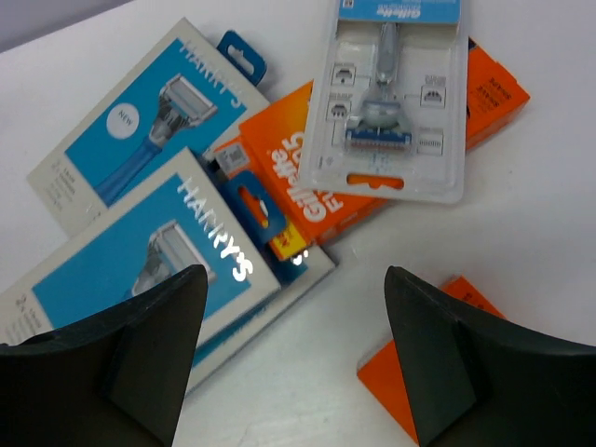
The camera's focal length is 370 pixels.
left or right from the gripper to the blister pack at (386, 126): right
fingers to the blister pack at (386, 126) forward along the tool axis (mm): 114
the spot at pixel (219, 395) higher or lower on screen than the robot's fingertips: lower
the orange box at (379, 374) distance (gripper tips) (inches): 5.6
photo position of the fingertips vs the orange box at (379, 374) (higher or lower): higher
